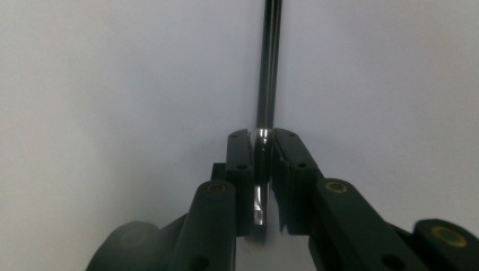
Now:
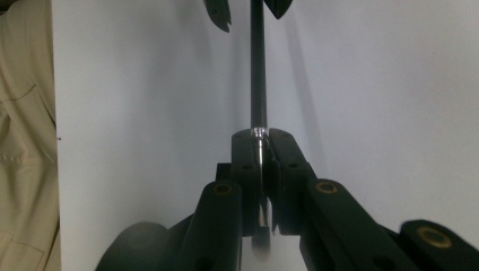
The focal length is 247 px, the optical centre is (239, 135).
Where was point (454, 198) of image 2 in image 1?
[367, 119]
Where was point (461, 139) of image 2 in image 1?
[348, 34]
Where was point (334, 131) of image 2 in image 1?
[174, 96]
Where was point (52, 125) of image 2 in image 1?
out of view
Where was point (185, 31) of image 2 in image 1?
out of view
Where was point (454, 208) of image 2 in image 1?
[372, 133]
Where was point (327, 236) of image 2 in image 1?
on the gripper
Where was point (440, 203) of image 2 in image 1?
[351, 135]
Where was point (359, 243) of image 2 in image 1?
on the gripper
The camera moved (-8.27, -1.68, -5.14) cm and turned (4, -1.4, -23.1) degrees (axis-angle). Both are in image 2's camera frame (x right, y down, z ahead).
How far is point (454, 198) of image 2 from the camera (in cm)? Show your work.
Match in image 1: (367, 119)
Lens distortion: small
Without the rotation = (367, 119) rotated by (-4, 1.4, 23.1) degrees = (368, 189)
Parallax in x = 368 − 454 = -86 px
Pixels from centre = 368 − 239 = 129 px
Depth = (focal length × move right − pixels from centre × move ahead) ÷ parallax = (247 × (-8.27) − 129 × (-5.14)) ÷ (-86) = (-2042.69 − (-663.06)) ÷ (-86) = -1379.63 ÷ (-86) = 16.0 cm
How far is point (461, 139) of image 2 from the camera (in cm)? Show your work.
Match in image 1: (348, 34)
Lens distortion: small
Without the rotation = (348, 34) rotated by (-4, 1.4, 23.1) degrees = (380, 103)
Parallax in x = 380 − 461 = -81 px
Pixels from centre = 380 − 239 = 141 px
Depth = (focal length × move right − pixels from centre × move ahead) ÷ parallax = (247 × (-8.27) − 141 × (-5.14)) ÷ (-81) = (-2042.69 − (-724.74)) ÷ (-81) = -1317.95 ÷ (-81) = 16.3 cm
